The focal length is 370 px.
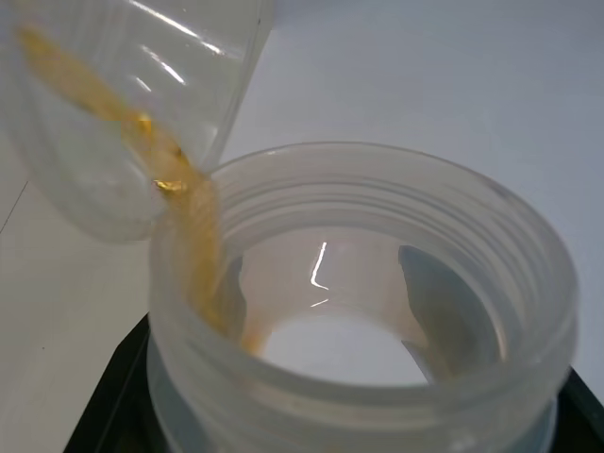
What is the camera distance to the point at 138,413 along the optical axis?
0.214 ft

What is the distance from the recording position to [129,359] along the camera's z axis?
0.235 ft

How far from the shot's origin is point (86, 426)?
0.060 m

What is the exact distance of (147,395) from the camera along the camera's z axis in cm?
6.7

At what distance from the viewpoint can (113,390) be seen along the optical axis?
0.064 meters

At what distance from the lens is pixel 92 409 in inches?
2.42

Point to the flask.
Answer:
(86, 85)

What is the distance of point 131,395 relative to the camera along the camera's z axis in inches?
2.54

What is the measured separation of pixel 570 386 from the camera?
0.073 meters
